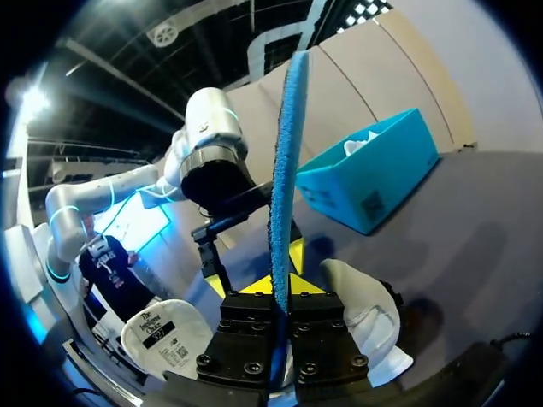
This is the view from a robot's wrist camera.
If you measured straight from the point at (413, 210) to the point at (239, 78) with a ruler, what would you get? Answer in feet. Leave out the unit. 18.7
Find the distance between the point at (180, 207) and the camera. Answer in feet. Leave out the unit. 6.2
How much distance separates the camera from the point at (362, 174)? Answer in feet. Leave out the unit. 0.9
